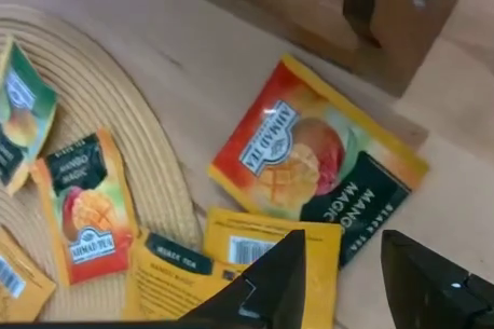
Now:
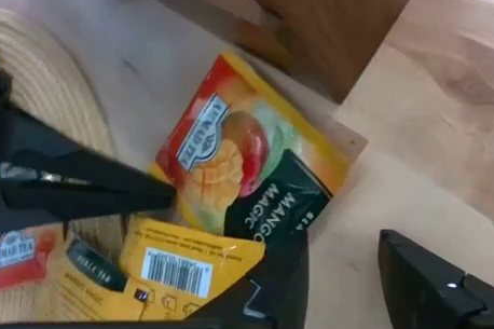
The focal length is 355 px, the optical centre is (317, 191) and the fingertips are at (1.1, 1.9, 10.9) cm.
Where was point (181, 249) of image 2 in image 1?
[265, 235]
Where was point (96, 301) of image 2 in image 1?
[187, 284]
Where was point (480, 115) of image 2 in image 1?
out of view
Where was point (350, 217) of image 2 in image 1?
[426, 207]
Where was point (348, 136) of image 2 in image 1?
[410, 128]
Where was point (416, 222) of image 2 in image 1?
[487, 209]
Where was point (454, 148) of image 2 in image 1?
out of view
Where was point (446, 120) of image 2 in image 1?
out of view
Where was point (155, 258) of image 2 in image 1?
[240, 244]
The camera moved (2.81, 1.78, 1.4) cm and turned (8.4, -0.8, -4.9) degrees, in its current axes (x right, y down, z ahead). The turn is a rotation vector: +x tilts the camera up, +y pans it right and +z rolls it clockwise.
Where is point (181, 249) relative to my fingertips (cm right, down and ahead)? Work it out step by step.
Match in image 1: (265, 235)
Lens distortion: small
With the camera's turn undone = (265, 235) rotated by (-8.4, 0.8, 4.9) degrees = (263, 284)
Parallax in x = 263 − 181 = 82 px
Pixels from centre = 263 − 317 = -54 px
Depth = (focal length × move right − pixels from centre × move ahead) ÷ parallax = (355 × 2.81 − (-54) × 1.4) ÷ 82 = (997.55 − (-75.6)) ÷ 82 = 1073.15 ÷ 82 = 13.1 cm
Right of the camera = (x − centre x) × depth ÷ focal length = (181 − 317) × 13.1 ÷ 355 = -5.0 cm
Down from the camera = (y − centre y) × depth ÷ focal length = (249 − 191) × 13.1 ÷ 355 = 2.1 cm
Offset = (right, down, depth) − fingertips = (-5.0, 2.1, 13.1) − (1.1, 1.9, 10.9) = (-6.1, 0.2, 2.2) cm
If I closed now, would that point be between the fingertips? no
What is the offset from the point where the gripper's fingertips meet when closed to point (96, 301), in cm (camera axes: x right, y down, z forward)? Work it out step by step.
Match in image 1: (187, 284)
Lens distortion: small
With the camera's turn undone = (187, 284) rotated by (-8.4, 0.8, 4.9) degrees = (176, 329)
Parallax in x = 176 − 96 = 80 px
Pixels from centre = 176 − 317 = -141 px
Depth = (focal length × move right − pixels from centre × move ahead) ÷ parallax = (355 × 2.81 − (-141) × 1.4) ÷ 80 = (997.55 − (-197.4)) ÷ 80 = 1194.95 ÷ 80 = 14.9 cm
Right of the camera ≈ -9.4 cm
Down from the camera ≈ 4.7 cm
Offset = (right, down, depth) − fingertips = (-9.4, 4.7, 14.9) − (1.1, 1.9, 10.9) = (-10.5, 2.8, 4.0) cm
If I closed now, would that point be between the fingertips? no
